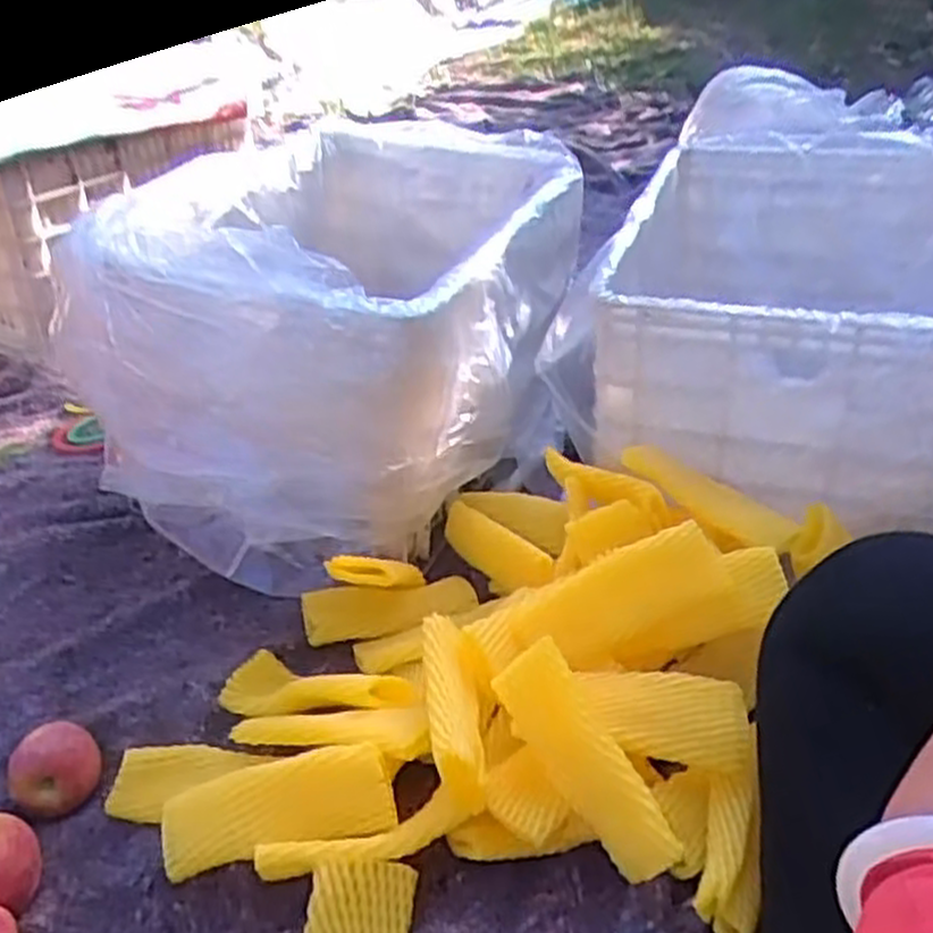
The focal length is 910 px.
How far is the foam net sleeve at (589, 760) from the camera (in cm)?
57.3
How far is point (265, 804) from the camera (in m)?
0.59
